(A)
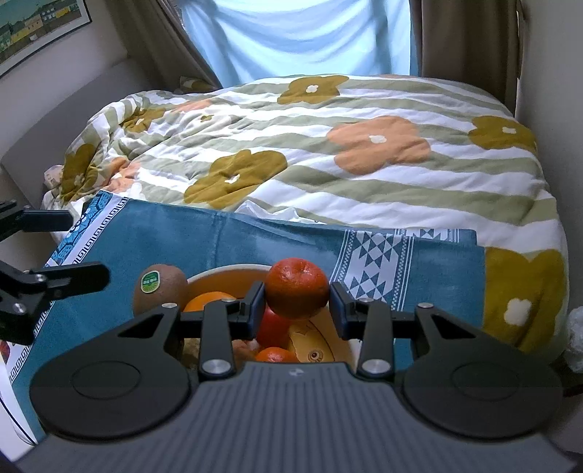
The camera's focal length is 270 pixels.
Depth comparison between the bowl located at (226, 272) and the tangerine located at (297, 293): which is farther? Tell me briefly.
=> The bowl, by depth.
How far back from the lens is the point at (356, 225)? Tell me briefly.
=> Somewhere near 0.534 metres.
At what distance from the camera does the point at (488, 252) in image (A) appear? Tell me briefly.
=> I'd say 0.394 metres.
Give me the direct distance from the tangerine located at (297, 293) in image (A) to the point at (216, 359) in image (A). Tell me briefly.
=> That's roughly 0.071 metres.
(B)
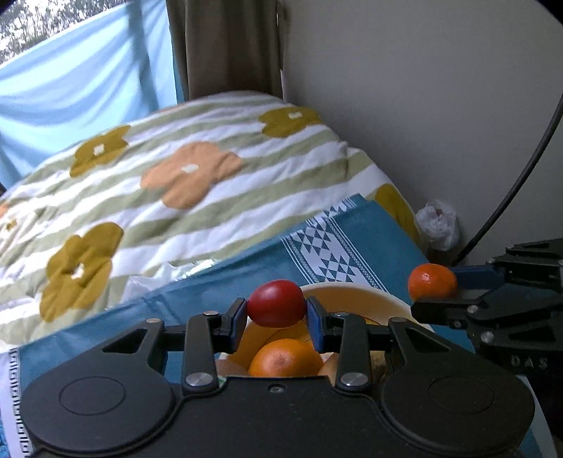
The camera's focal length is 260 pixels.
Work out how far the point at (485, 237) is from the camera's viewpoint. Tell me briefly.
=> I'd estimate 0.581 metres.
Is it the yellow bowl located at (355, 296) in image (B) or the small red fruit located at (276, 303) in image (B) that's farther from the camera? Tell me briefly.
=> The yellow bowl is deeper.
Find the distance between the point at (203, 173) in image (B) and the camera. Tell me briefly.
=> It's roughly 0.675 metres from the lens.
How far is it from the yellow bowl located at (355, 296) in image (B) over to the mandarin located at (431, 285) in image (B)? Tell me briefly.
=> They're about 0.087 metres apart.
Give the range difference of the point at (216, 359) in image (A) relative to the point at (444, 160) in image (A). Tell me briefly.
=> About -0.524 metres.
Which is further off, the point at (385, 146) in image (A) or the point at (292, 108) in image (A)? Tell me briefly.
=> The point at (292, 108) in image (A) is the farther one.
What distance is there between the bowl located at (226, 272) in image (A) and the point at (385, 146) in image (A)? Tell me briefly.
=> Just about 0.575 metres.
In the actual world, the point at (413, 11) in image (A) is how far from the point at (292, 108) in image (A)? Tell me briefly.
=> It comes to 0.761 metres.
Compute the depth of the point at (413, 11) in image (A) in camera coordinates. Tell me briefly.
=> Somewhere near 0.842 metres.
